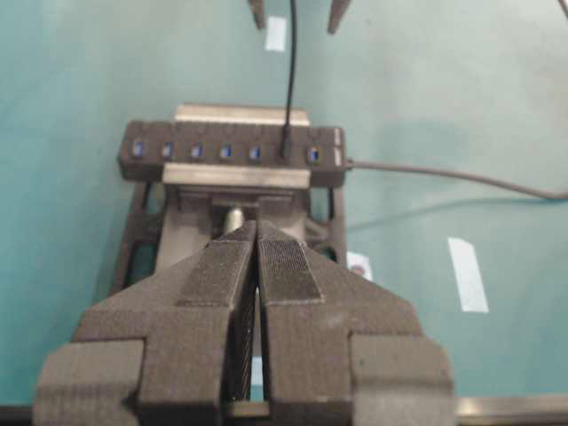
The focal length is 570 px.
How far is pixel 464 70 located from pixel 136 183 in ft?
0.936

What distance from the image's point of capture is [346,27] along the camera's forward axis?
499 millimetres

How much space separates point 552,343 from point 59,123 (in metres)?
0.352

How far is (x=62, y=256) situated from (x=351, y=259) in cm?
17.4

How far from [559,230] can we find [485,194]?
52 millimetres

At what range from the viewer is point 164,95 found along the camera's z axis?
43.2cm

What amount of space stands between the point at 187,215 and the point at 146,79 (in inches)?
6.10

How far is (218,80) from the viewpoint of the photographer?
1.463ft

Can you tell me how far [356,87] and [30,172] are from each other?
0.249 metres

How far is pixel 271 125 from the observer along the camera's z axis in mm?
353

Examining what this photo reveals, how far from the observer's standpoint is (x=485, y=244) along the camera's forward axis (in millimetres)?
356

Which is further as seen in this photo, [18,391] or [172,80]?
[172,80]

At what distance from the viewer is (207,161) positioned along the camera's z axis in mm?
330

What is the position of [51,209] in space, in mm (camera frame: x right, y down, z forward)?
(-141, 0, 358)

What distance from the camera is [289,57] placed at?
1.537 feet

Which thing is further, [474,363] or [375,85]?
[375,85]

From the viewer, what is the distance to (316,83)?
0.448m

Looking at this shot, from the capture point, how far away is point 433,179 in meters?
0.389

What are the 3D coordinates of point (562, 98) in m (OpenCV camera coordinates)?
(0.232, -0.090, 0.452)

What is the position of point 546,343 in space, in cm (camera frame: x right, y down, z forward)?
(15.2, 7.6, 31.5)
